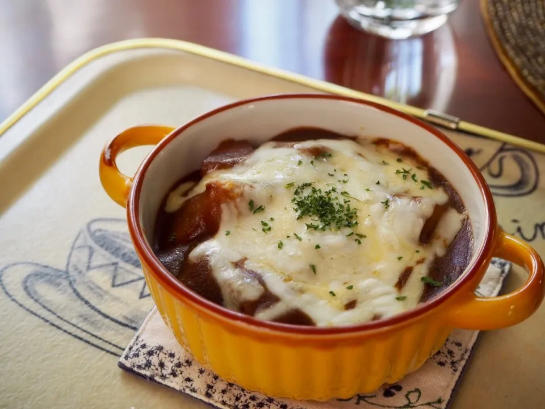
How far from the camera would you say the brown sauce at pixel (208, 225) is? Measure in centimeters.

approx. 33.0cm

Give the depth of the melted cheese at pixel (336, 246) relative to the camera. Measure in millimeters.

approx. 315mm

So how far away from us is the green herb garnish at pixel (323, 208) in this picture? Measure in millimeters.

approx. 326mm

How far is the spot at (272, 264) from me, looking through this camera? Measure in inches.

approx. 12.3in

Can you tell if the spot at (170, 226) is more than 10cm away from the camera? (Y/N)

Y

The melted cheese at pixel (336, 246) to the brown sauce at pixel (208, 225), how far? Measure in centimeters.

approx. 4.8cm

